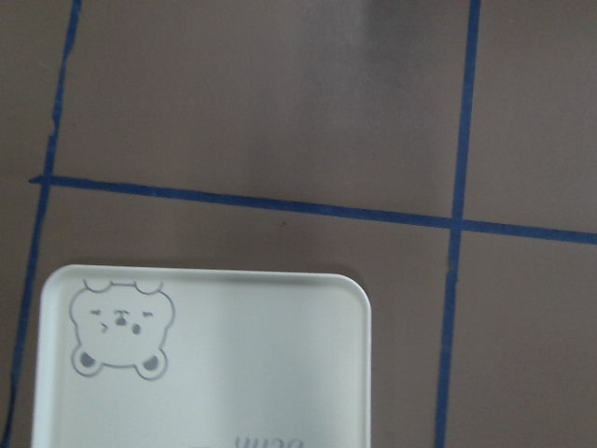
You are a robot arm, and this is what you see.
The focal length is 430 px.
Input: From where this photo was taken, how far away is point [265, 157]?
Output: 41.6 cm.
Input: From where this photo was taken, how far away is point [131, 390]?
Output: 40.2 cm.
Input: From where this photo was taken, how far away is point [151, 297]?
Output: 40.9 cm.
Input: From where this photo was taken, how far away is point [354, 417]?
Output: 38.5 cm.
